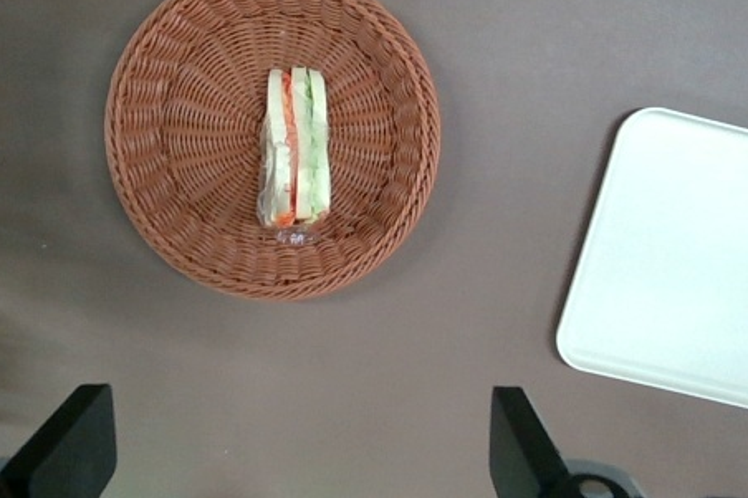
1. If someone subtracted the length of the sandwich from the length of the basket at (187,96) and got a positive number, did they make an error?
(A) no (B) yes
A
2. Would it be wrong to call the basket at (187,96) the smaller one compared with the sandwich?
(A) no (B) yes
B
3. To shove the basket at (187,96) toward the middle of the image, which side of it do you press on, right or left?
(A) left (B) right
A
